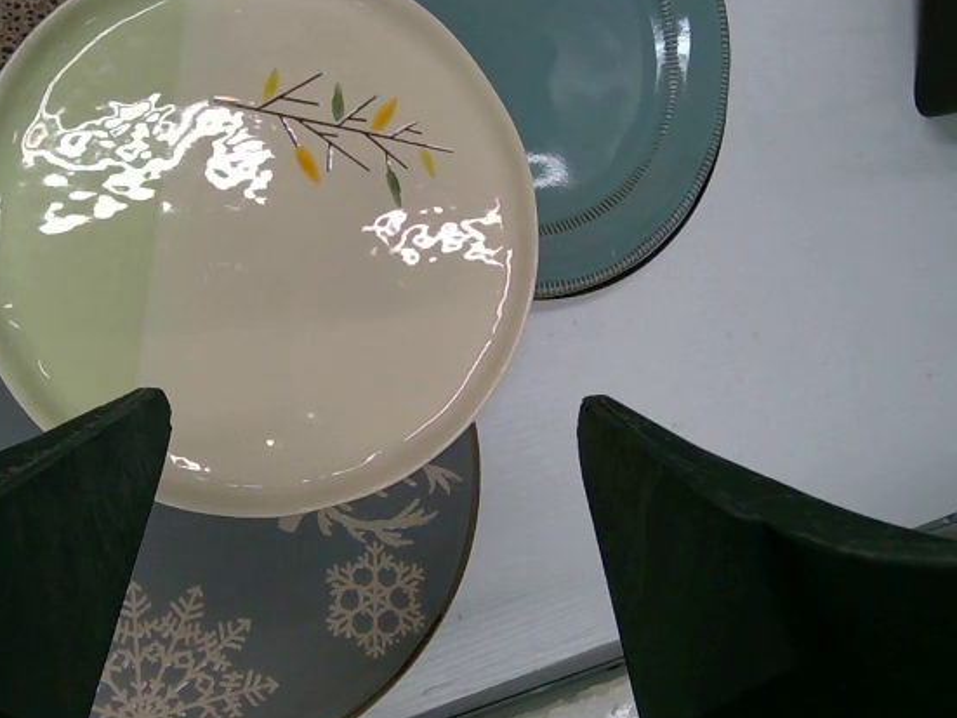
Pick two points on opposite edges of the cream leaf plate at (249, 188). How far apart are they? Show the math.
Actual size: about 20.9 cm
Opposite edges: (2, 72), (495, 380)
Size in pixels = sqrt((495 - 2)^2 + (380 - 72)^2) = 581 px
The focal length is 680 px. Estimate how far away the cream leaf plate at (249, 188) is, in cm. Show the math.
Depth = focal length * actual size / size in pixels = 680 * 20.9 / 581 = 24.5 cm
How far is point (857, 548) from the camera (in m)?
0.066
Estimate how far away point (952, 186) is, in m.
0.419
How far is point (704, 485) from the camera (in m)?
0.093
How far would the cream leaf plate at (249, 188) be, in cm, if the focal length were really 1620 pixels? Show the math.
Depth = focal length * actual size / size in pixels = 1620 * 20.9 / 581 = 58.3 cm
